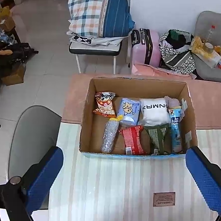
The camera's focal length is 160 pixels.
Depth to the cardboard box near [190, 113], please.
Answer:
Around 46.0 centimetres
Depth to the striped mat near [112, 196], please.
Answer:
Around 41.8 centimetres
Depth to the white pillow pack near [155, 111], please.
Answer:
Around 49.6 centimetres
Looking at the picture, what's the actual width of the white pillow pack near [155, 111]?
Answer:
Around 8.6 centimetres
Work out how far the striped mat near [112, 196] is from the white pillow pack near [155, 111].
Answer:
Around 30.4 centimetres
